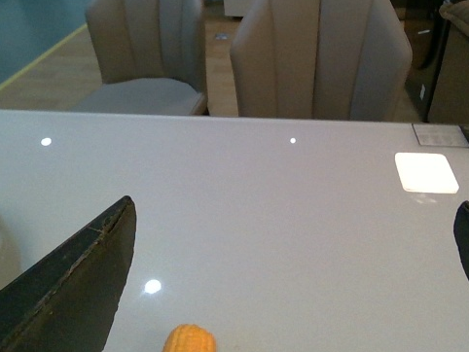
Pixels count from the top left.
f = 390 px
In the gripper's frame, the corn sits relative to its pointing line, up or down, at 28.2cm down.
In the left-right direction, the corn is displaced from the claw by 7.8cm to the left.
To be level with the corn, the gripper must still advance 13.4cm.
